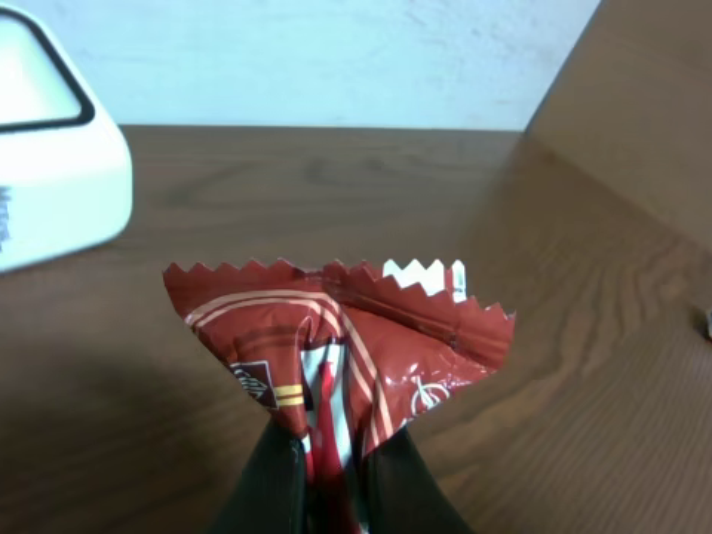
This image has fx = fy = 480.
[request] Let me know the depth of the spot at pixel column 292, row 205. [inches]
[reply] 15.4
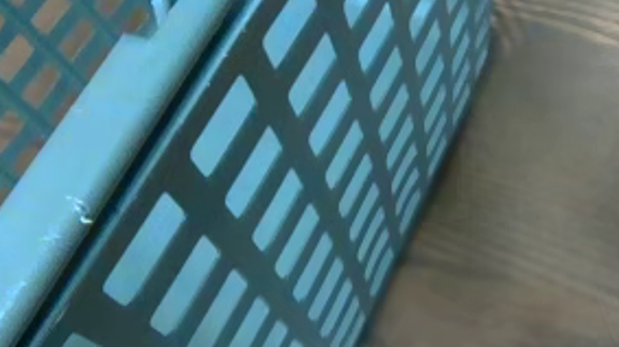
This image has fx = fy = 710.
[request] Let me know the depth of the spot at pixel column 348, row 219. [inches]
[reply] 11.4
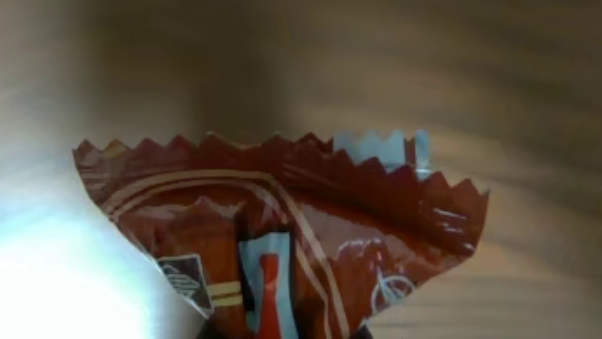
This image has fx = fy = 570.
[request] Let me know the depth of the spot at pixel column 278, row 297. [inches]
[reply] 2.9
